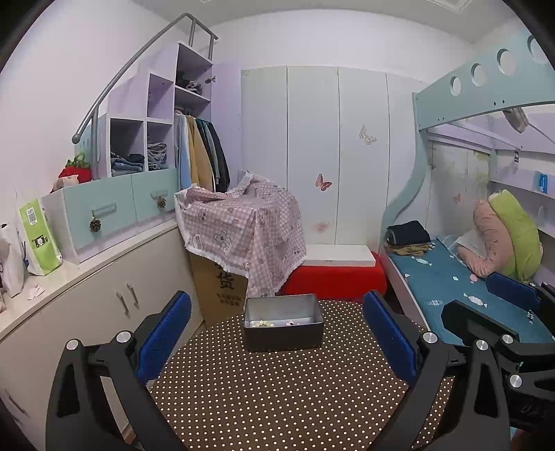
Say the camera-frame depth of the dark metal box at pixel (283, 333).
It's roughly 0.345 m from the lens.
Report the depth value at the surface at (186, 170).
The surface at (186, 170) sits about 1.153 m away.
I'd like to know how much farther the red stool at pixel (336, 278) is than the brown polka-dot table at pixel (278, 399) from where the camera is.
Depth difference is 1.161 m.
